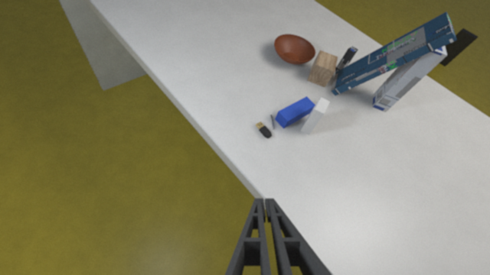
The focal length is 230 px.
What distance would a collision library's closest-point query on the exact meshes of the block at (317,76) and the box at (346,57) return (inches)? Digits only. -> 1.0
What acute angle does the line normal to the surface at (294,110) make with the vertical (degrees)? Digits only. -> 0
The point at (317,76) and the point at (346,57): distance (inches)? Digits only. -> 3.5
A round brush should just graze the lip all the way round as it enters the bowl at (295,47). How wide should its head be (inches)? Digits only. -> 3.7
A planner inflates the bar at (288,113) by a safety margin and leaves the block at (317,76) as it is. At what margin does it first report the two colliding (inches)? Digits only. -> 2.9
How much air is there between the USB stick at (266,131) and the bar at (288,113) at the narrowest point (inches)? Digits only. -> 1.2
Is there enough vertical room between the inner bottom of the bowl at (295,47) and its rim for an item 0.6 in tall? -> Yes.
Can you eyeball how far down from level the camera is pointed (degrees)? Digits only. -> 56
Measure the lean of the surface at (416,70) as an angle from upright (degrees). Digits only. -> 0
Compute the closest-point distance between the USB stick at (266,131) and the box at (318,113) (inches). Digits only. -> 2.4
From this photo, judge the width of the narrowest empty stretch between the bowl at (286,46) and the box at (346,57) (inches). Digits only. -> 2.4
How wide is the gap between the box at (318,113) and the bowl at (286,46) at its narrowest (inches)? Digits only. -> 5.2
